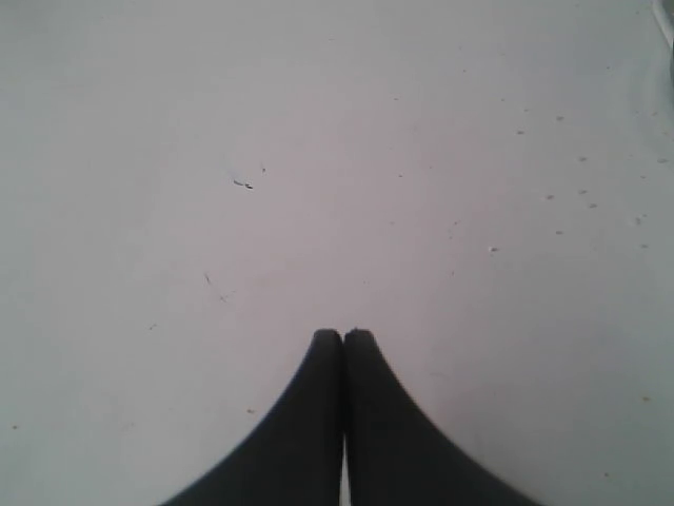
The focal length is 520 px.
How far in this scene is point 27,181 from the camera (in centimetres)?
33.3

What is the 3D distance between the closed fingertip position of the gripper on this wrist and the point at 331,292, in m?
0.137

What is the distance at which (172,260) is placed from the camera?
10.97 inches

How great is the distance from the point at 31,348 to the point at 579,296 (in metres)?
0.261

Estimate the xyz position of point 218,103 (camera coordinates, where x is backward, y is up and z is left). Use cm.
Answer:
(-36.9, 8.9, 8.3)

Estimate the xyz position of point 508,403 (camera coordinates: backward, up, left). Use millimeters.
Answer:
(-214, -71, -71)

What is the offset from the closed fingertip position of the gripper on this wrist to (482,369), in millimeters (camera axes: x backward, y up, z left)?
(-104, -28, -62)

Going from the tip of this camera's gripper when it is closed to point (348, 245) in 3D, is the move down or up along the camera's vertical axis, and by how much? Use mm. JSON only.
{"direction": "up", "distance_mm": 24}

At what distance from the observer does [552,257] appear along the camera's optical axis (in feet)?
0.848

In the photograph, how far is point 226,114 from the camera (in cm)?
36.0

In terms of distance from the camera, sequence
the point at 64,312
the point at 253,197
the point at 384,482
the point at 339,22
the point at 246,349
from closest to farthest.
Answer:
the point at 384,482
the point at 246,349
the point at 64,312
the point at 253,197
the point at 339,22

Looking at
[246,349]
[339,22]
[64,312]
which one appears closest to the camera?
[246,349]

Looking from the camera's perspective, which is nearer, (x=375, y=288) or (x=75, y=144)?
(x=375, y=288)

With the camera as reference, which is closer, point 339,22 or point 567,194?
point 567,194

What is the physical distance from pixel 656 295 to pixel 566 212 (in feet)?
0.194

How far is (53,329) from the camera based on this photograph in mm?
257

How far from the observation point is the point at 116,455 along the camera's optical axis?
0.215 meters

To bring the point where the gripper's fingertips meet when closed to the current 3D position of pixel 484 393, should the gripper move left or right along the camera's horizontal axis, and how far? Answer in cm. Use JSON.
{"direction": "right", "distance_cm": 6.1}

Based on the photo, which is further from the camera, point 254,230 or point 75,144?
point 75,144

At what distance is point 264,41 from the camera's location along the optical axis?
16.38 inches

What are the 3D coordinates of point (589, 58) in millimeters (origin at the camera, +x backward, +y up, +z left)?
(-360, 118, -175)

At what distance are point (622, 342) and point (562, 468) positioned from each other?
6.4 centimetres

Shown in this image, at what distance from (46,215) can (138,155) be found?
0.065m

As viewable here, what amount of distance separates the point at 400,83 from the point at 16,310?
0.887 feet

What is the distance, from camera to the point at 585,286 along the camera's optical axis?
9.71 inches

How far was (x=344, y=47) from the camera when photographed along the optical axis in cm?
39.9
